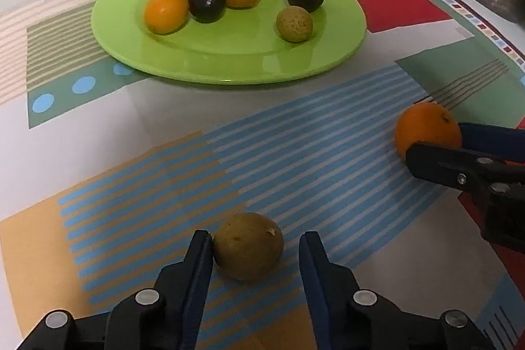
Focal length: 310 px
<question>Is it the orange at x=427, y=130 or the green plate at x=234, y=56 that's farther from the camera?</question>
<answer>green plate</answer>
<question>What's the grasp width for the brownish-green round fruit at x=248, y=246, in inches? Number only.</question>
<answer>1.1</answer>
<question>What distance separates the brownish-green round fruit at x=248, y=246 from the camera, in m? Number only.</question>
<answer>0.109</answer>
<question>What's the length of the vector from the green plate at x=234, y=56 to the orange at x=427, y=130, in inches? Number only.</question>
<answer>4.9</answer>
